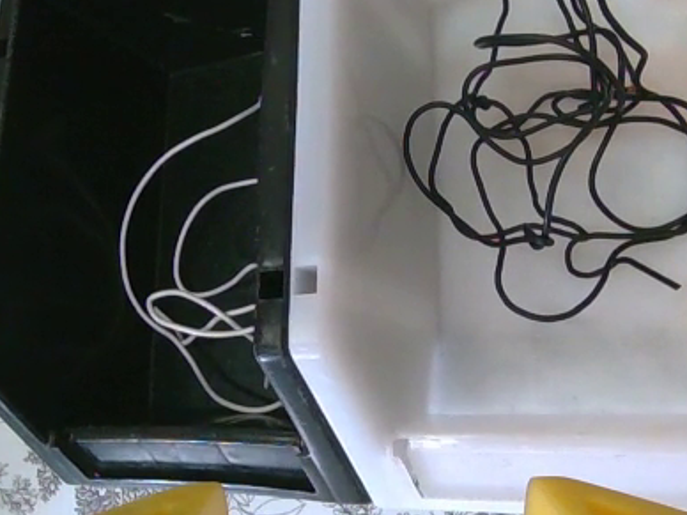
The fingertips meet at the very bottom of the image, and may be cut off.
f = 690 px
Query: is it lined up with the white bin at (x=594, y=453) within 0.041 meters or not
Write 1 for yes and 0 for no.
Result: 0
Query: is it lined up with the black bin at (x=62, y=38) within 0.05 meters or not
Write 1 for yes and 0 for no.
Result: 0
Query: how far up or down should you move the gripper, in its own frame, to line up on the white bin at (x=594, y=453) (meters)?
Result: 0.039 meters down.
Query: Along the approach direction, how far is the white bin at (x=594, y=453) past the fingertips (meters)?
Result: Approximately 0.055 meters.
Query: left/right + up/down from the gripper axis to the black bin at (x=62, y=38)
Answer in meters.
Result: 0.107 meters left and 0.037 meters up.
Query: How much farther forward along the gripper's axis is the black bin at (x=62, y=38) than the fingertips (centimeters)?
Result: Approximately 18.2 centimeters.
